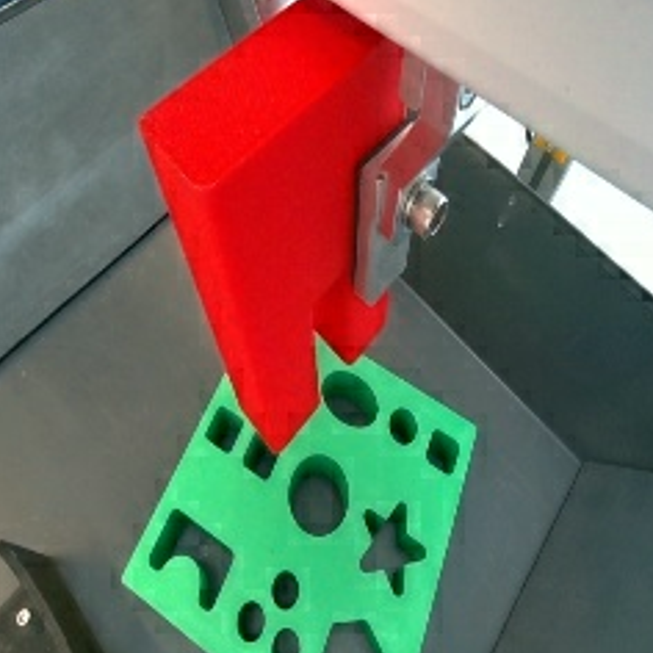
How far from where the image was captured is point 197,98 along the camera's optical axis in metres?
0.10

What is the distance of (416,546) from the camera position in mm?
373

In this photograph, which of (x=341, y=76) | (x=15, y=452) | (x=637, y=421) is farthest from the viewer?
(x=15, y=452)

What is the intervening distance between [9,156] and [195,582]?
0.38 m

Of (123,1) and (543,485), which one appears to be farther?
(123,1)

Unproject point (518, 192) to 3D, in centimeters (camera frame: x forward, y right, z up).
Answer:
(39.3, 17.6, 9.2)

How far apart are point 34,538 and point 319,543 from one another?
0.878 ft

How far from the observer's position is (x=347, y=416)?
1.474ft

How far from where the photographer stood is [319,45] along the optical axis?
10.4 centimetres

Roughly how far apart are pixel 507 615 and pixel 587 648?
6.8 cm

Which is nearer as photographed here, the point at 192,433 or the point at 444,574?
the point at 444,574

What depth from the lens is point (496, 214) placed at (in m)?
0.41

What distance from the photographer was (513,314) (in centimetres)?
44.1

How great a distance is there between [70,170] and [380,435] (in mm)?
399

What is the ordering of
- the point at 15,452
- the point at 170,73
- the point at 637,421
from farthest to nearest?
the point at 170,73
the point at 15,452
the point at 637,421

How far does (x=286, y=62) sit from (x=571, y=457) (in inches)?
18.27

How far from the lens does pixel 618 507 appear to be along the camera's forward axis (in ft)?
1.30

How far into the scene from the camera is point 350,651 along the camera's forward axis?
1.166ft

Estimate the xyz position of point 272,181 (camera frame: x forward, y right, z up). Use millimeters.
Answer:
(102, -13, 26)

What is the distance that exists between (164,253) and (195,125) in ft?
1.47

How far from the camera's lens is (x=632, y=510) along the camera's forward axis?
389mm

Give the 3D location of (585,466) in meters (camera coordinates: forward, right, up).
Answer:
(0.443, 0.267, -0.108)

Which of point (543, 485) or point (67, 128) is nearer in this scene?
point (543, 485)
